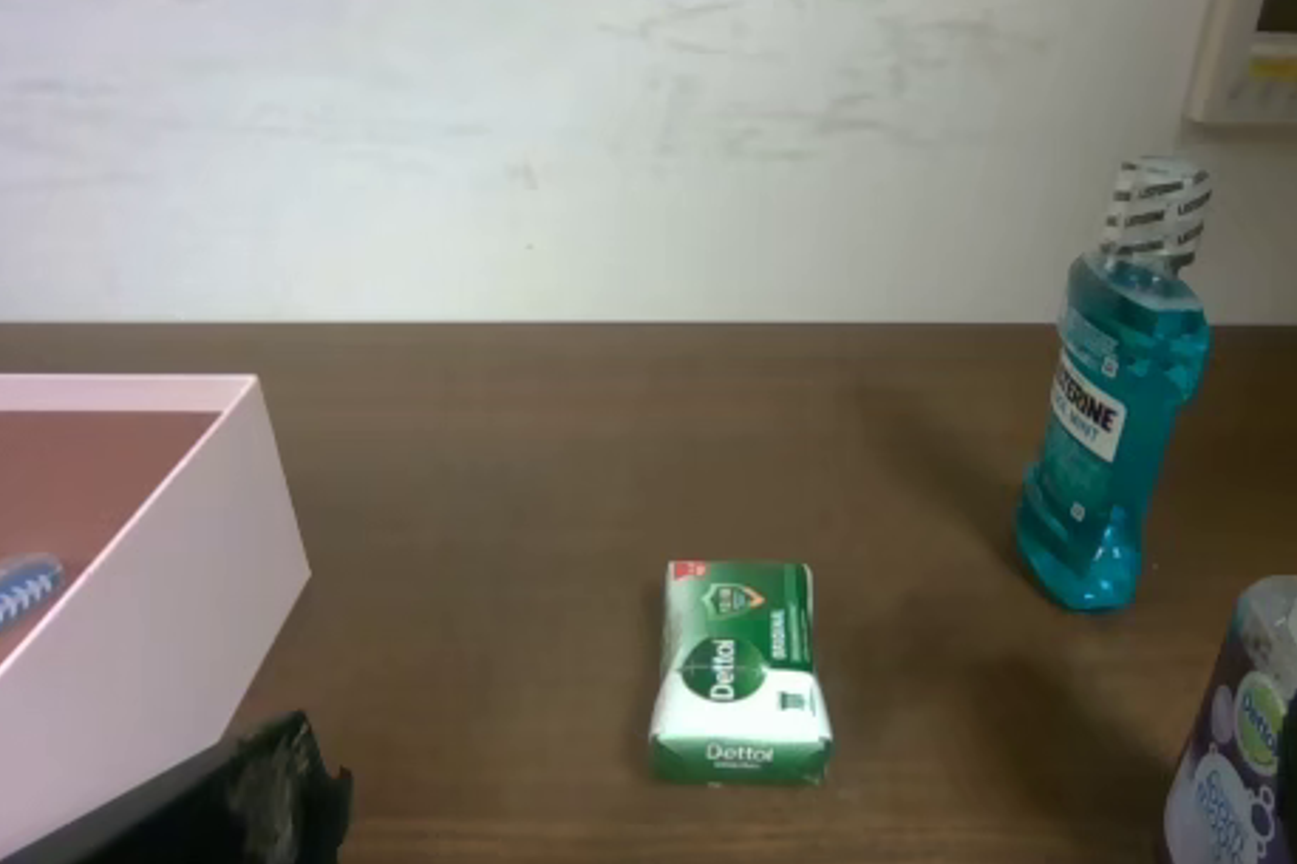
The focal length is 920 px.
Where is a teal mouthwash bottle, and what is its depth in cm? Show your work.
Pixel: (1134, 324)
Endpoints: (1074, 608), (1170, 160)
Span in the image = √((1170 − 1074)² + (608 − 160)²) = 458 px
Physical span ≈ 17.7 cm
Depth = focal length × physical span ÷ span in the image = 920 × 17.7 ÷ 458 = 35.6 cm
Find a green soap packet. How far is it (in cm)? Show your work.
Pixel: (737, 729)
Endpoints: (664, 672), (814, 672)
Span in the image = 814 − 664 = 150 px
Physical span ≈ 4.9 cm
Depth = focal length × physical span ÷ span in the image = 920 × 4.9 ÷ 150 = 30.1 cm
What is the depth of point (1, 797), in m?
0.190
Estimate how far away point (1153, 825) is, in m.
0.291
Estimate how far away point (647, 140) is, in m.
0.569
